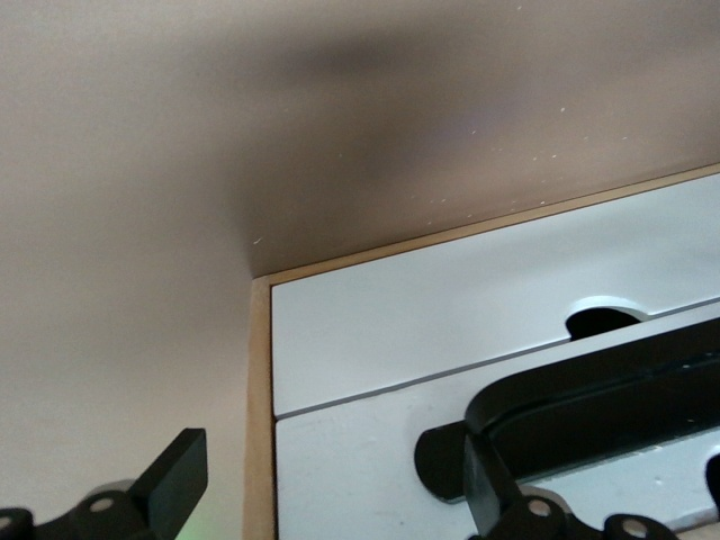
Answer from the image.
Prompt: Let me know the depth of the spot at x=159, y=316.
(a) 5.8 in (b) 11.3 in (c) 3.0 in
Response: (b)

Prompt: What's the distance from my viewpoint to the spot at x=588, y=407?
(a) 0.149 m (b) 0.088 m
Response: (a)

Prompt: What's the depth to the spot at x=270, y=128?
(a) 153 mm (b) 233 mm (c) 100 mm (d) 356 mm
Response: (b)

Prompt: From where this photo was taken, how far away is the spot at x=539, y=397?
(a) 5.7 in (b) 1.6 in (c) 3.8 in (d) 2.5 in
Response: (a)

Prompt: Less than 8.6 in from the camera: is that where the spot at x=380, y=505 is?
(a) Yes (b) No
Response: (a)

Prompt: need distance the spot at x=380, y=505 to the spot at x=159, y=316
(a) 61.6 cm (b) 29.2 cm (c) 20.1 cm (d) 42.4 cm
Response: (c)

